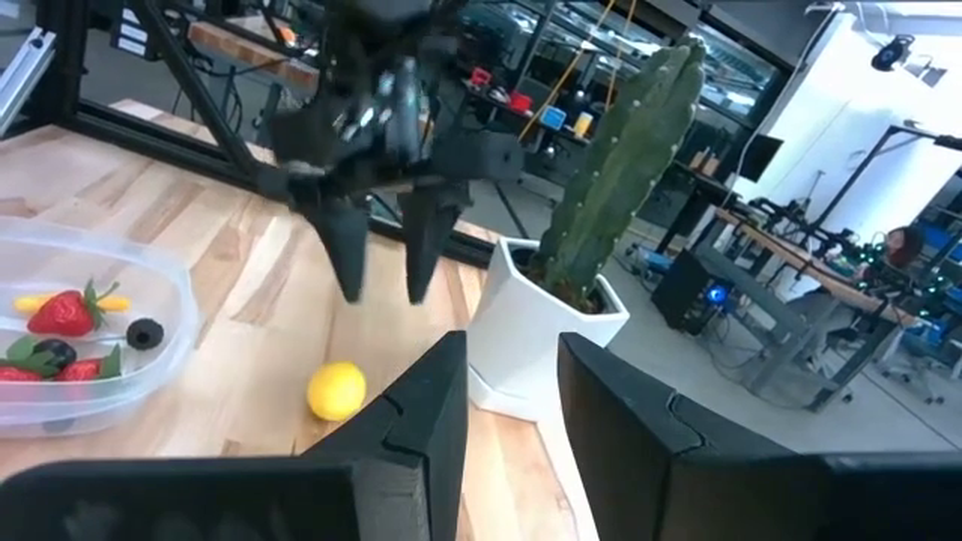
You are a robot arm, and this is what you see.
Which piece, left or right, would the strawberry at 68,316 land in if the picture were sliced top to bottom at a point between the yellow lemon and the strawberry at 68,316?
left
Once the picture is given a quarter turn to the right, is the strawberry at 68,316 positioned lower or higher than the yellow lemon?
higher
